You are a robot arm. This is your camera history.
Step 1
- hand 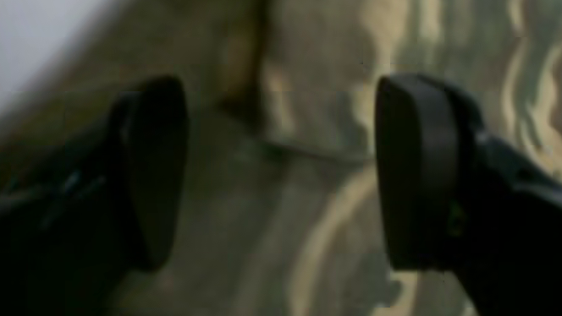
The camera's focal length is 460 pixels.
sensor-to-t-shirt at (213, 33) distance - 5.3 inches.
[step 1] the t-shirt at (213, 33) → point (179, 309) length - 3.1 inches.
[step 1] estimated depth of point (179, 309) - 5.2 inches.
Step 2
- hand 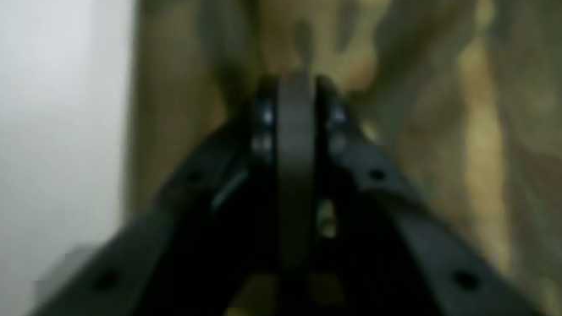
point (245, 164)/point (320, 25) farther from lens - Point (320, 25).
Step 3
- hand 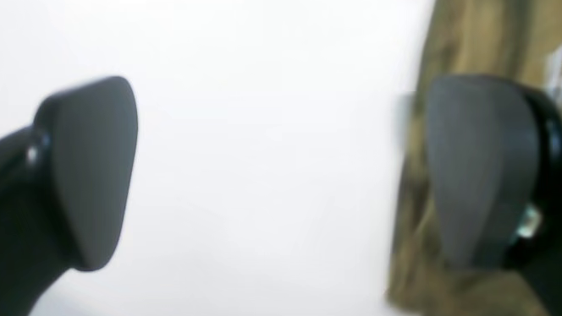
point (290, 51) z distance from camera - 10.3 inches.
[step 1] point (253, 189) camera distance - 5.6 inches.
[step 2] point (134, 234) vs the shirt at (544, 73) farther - The shirt at (544, 73).
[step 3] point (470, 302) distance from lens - 9.3 inches.
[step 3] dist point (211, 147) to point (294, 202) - 2.8 inches.
